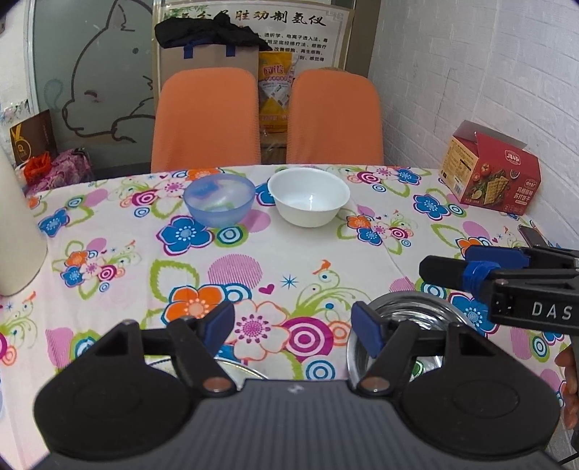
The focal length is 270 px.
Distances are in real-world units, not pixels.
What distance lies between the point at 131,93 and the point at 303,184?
1.26 metres

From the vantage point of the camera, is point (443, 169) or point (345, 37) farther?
point (345, 37)

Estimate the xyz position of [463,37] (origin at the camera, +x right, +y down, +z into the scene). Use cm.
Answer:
(53.1, -65.8, 55.9)

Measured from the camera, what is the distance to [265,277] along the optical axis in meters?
0.30

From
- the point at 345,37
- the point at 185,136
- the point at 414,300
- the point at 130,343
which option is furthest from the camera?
the point at 345,37

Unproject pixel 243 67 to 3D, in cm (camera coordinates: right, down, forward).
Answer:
(-22.9, -71.6, 93.4)

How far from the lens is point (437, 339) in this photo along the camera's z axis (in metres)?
0.08

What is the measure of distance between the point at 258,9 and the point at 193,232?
1.18 m

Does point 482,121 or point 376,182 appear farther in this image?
point 482,121

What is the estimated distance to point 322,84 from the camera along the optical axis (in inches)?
32.63

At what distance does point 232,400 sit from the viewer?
5.3 cm

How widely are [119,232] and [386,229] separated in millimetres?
400

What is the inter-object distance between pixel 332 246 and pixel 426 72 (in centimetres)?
88.8

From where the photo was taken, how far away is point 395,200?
0.46 m

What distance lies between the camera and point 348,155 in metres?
0.95

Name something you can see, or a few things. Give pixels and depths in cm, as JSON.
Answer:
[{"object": "tablecloth", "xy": [326, 246], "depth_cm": 35.4}]

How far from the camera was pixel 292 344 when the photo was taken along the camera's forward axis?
246mm

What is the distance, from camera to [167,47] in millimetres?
787
